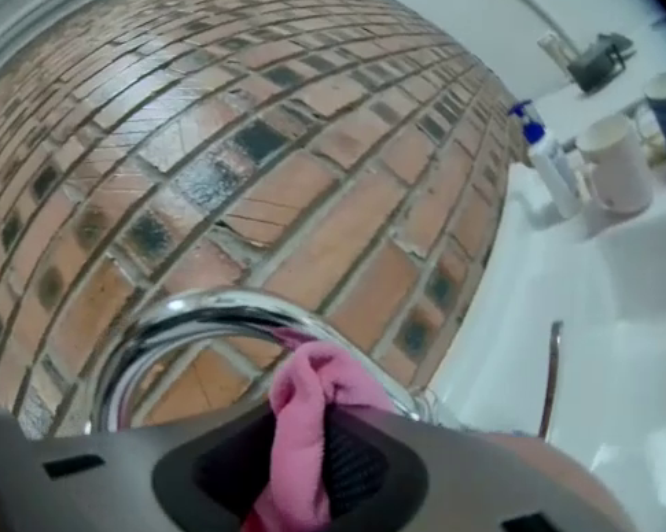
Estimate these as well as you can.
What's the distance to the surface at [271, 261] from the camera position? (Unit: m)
0.167 meters
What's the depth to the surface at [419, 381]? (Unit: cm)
19.5 centimeters
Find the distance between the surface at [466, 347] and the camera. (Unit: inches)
8.3 inches
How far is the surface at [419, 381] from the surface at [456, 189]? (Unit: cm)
25.4 centimeters
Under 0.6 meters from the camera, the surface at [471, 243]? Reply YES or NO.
YES
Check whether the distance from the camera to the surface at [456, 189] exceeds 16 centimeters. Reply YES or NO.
YES
